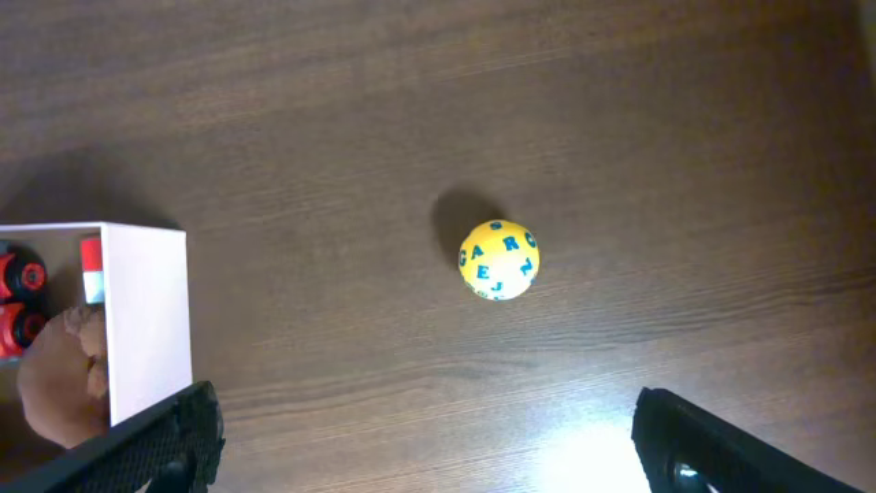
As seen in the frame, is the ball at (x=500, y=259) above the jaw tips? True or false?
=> true
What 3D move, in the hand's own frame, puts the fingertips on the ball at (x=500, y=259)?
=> right by 0.049 metres / down by 0.081 metres / forward by 0.235 metres
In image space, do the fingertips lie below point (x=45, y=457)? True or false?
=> false
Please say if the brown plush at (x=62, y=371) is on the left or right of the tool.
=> left
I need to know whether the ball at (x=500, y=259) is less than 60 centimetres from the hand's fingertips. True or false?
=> true
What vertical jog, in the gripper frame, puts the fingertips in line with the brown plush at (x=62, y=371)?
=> down by 0.147 metres
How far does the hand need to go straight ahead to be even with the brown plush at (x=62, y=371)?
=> about 0.180 metres
